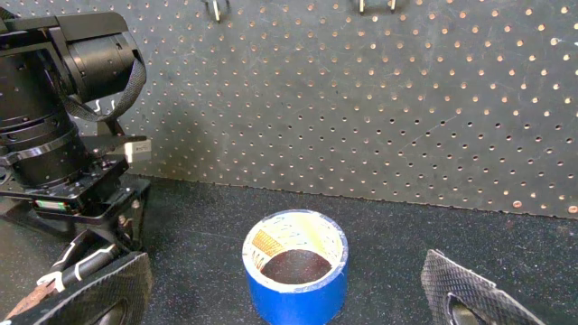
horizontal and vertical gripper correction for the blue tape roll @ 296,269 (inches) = right 0.2, down 6.0
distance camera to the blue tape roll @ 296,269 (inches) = 11.3
